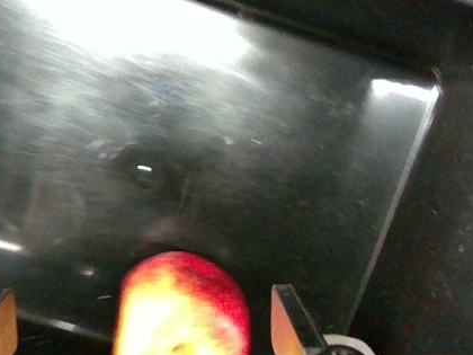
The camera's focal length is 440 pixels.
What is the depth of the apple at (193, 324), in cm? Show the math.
Actual span ≈ 6.8 cm
Endpoints: (115, 324), (249, 324)
Span in the image = 249 - 115 = 134 px
Depth = focal length · actual span / span in the image = 440 · 6.8 / 134 = 22.3 cm
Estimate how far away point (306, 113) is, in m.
0.259
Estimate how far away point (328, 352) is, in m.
0.107
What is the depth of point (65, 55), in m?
0.253
